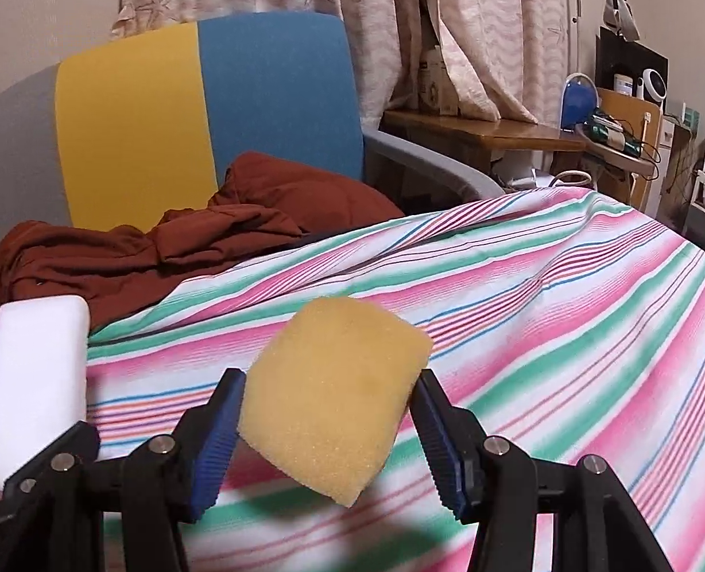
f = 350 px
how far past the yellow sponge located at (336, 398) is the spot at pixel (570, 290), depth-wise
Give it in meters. From the viewpoint, the spot at pixel (570, 290) is farther than the yellow sponge located at (336, 398) by approximately 0.154m.
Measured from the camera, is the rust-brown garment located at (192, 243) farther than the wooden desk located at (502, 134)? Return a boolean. false
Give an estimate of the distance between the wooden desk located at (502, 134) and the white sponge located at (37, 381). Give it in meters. distance from the wooden desk located at (502, 134) to the white sponge located at (37, 381) is roughly 0.944m
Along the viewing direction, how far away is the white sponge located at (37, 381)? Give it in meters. The white sponge located at (37, 381) sits 0.098m from the camera.
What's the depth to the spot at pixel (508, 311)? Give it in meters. Judging by eye, the spot at pixel (508, 311) is 0.242m from the camera.
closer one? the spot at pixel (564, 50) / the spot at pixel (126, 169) Of the spot at pixel (564, 50) and the spot at pixel (126, 169), the lower depth value goes to the spot at pixel (126, 169).
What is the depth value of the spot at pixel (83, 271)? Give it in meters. The estimated depth of the spot at pixel (83, 271) from the camera is 0.221m.
